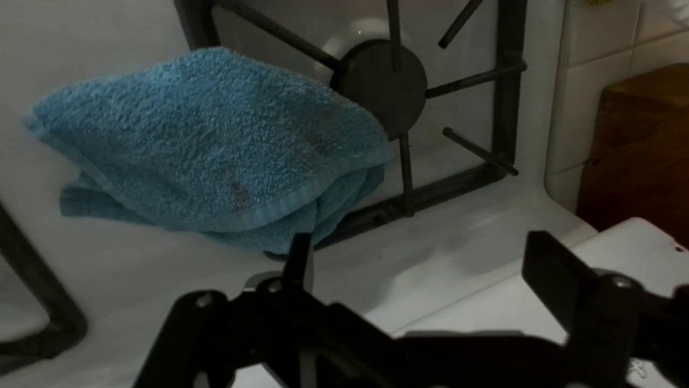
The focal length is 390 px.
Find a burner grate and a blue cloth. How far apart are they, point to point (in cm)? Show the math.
Burner grate: pixel (506, 108), depth ~ 38.0 cm
Blue cloth: pixel (215, 140), depth ~ 24.0 cm
Gap across the image ~ 23.9 cm
Depth gap = 38.0 - 24.0 = 14.0 cm
Total distance = sqrt(gap across the image**2 + depth gap**2) = sqrt(23.9**2 + 14.0**2) = 27.7 cm
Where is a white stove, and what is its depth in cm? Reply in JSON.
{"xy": [387, 279], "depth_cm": 39.7}
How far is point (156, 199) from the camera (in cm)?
26.5
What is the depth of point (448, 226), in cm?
41.8
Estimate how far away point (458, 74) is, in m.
0.357
